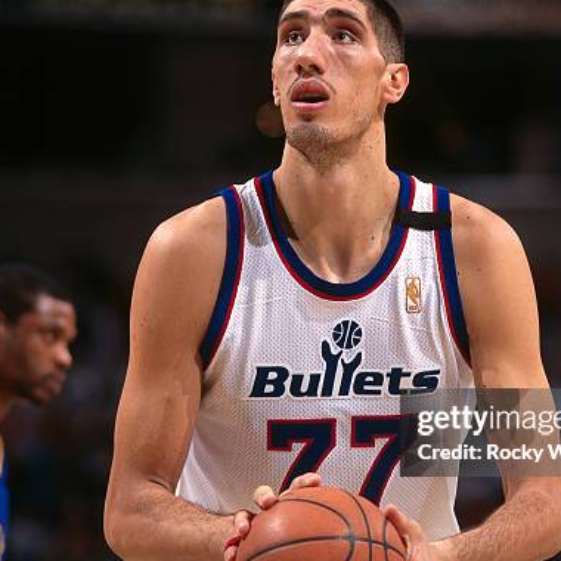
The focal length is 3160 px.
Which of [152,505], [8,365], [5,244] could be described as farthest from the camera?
[5,244]

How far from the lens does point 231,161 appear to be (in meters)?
25.4

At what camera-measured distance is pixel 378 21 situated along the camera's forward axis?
682 centimetres

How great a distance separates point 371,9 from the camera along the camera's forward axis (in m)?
6.80

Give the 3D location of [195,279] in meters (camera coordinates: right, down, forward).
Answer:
(-0.18, 0.00, 6.53)

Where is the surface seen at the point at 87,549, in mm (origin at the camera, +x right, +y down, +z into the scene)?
(-1072, 1499, 17583)

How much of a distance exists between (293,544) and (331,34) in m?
1.54

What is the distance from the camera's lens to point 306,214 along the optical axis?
6.80 metres

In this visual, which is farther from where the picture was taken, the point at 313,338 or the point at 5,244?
the point at 5,244

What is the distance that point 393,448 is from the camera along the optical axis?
667 cm

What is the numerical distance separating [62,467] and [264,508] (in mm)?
12815

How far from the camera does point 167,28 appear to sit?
968 inches

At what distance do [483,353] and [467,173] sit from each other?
20035mm

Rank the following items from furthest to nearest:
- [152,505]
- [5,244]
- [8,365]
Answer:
[5,244]
[8,365]
[152,505]

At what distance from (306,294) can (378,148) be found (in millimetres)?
390

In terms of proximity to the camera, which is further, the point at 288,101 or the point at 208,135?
the point at 208,135

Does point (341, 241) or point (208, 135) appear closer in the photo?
point (341, 241)

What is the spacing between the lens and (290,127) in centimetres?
656

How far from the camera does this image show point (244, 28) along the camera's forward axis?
24404 millimetres

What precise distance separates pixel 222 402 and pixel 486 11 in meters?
17.5

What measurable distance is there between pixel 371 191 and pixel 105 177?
1908 centimetres

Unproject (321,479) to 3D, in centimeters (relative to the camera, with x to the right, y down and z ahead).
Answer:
(8, 39, 624)

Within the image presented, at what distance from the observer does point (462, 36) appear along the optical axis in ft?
80.7
